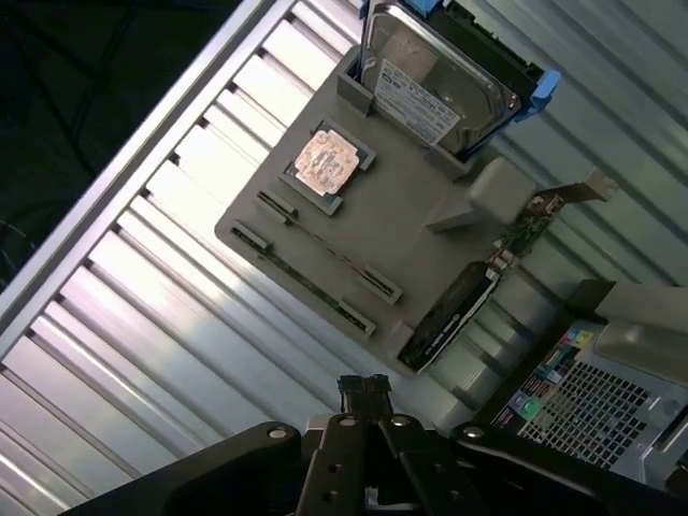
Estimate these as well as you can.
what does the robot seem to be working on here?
it looks like it's handling computer parts, either putting them into a computer or sorting them into their holders.
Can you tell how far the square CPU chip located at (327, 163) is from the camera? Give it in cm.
Approximately 34.8 cm.
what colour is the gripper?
the gripper is black.
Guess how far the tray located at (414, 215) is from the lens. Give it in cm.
Approximately 36.3 cm.
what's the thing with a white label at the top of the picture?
it's a hard drive.
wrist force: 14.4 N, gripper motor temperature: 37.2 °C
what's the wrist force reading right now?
the wrist force is 14.4 N.
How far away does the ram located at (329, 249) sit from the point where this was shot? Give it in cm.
Approximately 35.7 cm.
